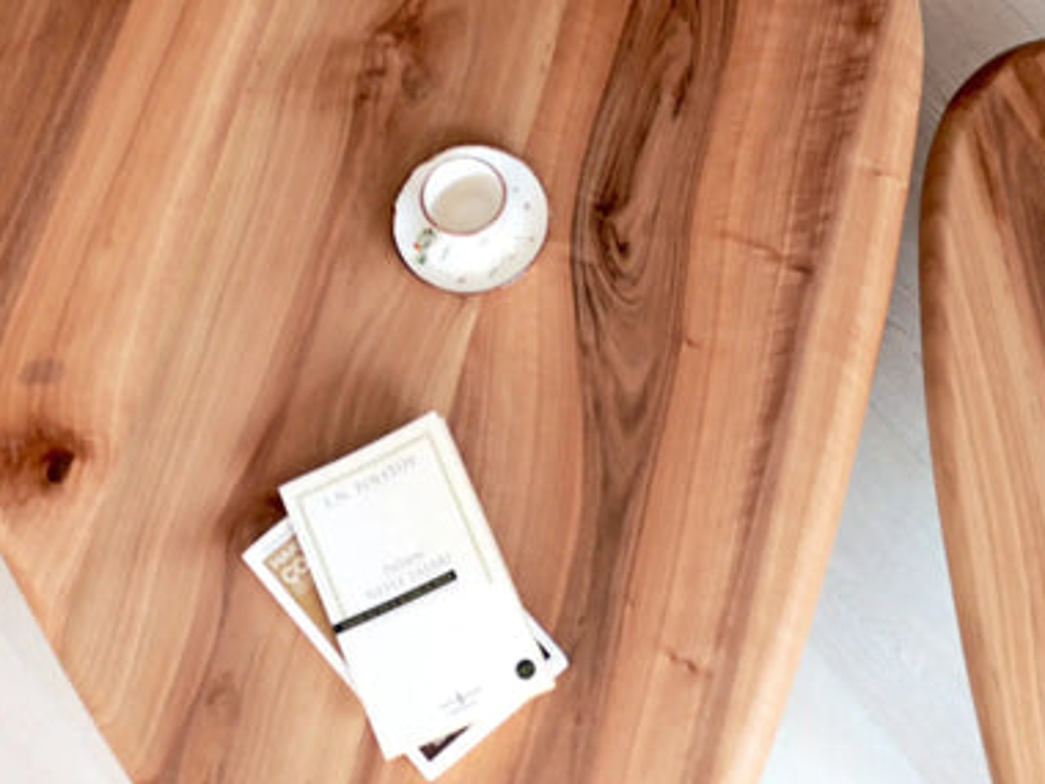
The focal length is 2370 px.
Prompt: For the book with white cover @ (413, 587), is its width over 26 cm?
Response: No

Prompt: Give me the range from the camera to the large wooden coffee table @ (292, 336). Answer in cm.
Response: 153.9 cm

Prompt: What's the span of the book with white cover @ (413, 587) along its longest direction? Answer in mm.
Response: 187 mm

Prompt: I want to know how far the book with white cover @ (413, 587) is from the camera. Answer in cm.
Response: 148.9 cm

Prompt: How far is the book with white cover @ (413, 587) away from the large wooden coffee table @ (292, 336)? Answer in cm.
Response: 18.9 cm

